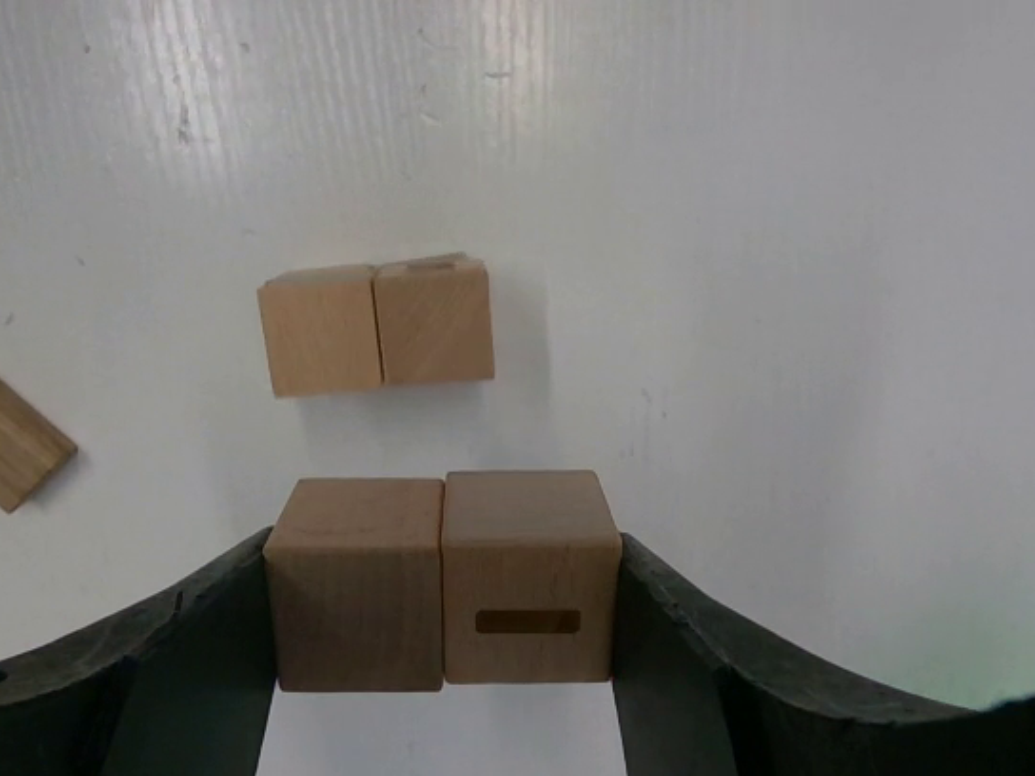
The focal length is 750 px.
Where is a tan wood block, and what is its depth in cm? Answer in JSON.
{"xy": [316, 312], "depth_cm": 19.5}
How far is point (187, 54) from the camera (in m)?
0.227
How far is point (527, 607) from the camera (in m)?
0.124
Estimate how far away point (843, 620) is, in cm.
30.0
